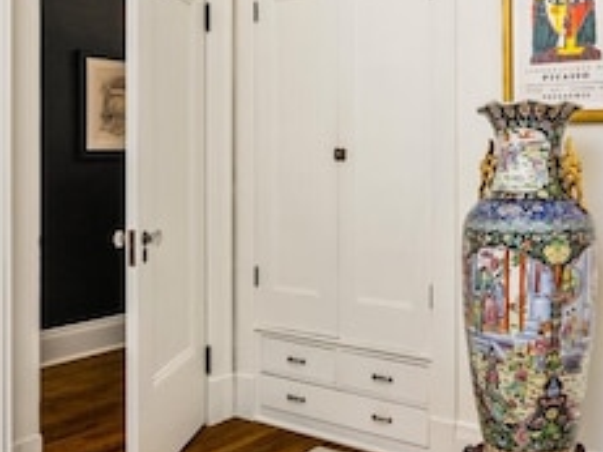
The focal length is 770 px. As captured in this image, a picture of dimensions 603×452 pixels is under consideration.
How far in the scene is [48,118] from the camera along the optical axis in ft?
16.1

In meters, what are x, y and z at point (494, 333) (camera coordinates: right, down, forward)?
(0.58, 0.31, 2.25)

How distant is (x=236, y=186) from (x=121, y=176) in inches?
74.9

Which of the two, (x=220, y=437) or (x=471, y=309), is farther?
(x=220, y=437)

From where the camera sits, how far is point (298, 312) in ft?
11.5

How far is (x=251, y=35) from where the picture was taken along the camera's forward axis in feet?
11.7

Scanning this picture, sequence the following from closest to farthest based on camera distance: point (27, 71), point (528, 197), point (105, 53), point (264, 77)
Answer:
point (528, 197), point (27, 71), point (264, 77), point (105, 53)

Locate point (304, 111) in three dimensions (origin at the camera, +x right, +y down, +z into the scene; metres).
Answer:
(0.03, -0.51, 3.39)

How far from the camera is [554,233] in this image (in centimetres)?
215

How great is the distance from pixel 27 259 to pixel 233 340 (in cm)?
109

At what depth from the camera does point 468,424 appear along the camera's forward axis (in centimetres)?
293

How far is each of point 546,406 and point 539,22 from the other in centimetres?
129

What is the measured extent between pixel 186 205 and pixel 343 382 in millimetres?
1004

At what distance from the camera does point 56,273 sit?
502 centimetres

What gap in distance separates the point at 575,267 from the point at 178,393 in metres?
1.79

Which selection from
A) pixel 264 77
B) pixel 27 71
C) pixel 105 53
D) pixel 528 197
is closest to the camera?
pixel 528 197

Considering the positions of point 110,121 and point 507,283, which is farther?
point 110,121

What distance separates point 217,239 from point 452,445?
1425 millimetres

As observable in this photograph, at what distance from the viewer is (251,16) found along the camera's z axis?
356cm

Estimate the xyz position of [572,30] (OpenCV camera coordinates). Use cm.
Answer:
(93, -67, 247)

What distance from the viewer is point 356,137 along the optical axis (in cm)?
320

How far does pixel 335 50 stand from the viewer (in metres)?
3.23
